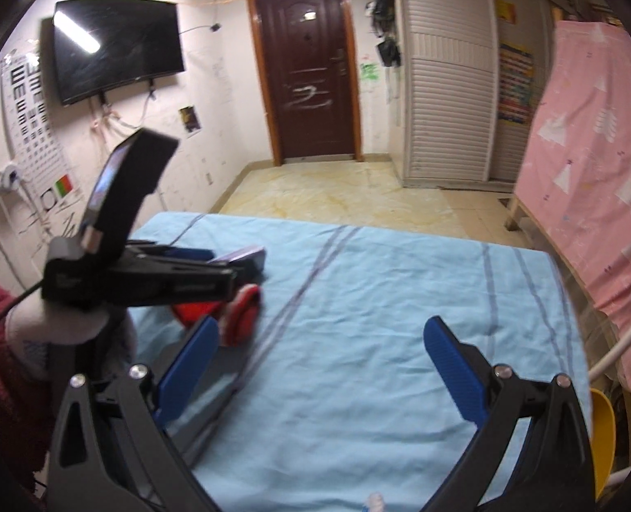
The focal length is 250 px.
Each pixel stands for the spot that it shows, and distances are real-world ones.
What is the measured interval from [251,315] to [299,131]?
242.7 centimetres

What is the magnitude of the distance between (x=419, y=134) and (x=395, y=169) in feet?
1.78

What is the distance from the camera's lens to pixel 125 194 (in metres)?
0.11

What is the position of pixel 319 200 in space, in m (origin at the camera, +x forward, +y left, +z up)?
(1.834, -0.027, 0.409)

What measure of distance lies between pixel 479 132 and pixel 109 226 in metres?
2.12

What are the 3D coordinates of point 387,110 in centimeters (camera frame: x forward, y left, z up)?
(197.2, -65.8, 134.3)

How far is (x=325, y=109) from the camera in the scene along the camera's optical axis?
2082 mm

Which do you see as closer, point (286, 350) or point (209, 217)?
point (286, 350)

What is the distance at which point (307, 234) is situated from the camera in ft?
0.90

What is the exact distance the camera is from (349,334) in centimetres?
17.9

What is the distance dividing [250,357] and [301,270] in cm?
9.6

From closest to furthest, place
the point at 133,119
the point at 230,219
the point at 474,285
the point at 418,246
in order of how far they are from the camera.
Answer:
the point at 474,285 → the point at 418,246 → the point at 230,219 → the point at 133,119

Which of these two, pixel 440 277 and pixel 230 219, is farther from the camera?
pixel 230 219

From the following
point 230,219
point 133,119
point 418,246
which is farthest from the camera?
point 133,119

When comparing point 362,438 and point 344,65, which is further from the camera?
point 344,65

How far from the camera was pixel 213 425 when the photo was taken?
131 millimetres

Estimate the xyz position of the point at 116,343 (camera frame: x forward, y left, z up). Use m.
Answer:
(0.125, 0.137, -0.061)

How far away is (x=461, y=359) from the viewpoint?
7.3 cm

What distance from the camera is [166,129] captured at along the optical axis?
1.19 m

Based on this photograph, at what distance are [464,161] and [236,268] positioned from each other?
80.20 inches

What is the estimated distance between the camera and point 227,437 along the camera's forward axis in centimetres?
12.5

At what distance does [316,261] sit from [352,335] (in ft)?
0.29

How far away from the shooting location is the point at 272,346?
0.585 feet
